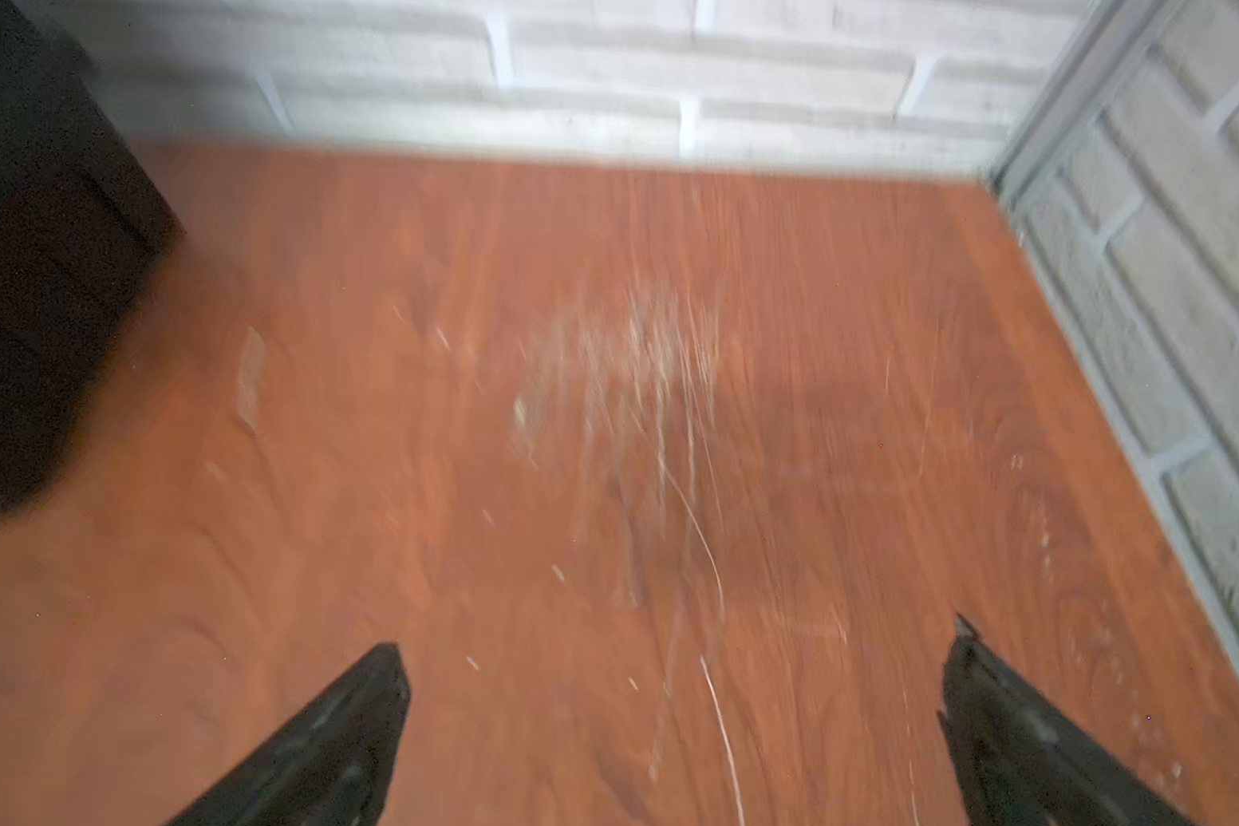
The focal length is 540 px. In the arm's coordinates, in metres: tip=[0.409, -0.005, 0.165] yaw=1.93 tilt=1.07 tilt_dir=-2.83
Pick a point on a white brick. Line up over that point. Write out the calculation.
White brick: pixel (1196, 333)
Spot straight below the gripper: (657, 728)
Offset right in the image: about 0.306 m
Offset up in the image: about 0.186 m
Image right, in the arm's axes = (cos(yaw), sin(yaw)) = (cos(1.93), sin(1.93)) = (-0.352, 0.936)
Image up, in the arm's axes = (-sin(yaw), cos(yaw)) = (-0.936, -0.352)
Move = offset right * image right + offset up * image up = 0.306 * (-0.352, 0.936) + 0.186 * (-0.936, -0.352) = (-0.282, 0.221) m
New position = tip + move = (0.409, -0.005) + (-0.282, 0.221) = (0.127, 0.216) m
Length of the move = sqrt((-0.282)^2 + 0.221^2) = 0.358 m
Lined up before the move (within 0.02 m)? 0.358 >= 0.02, so no
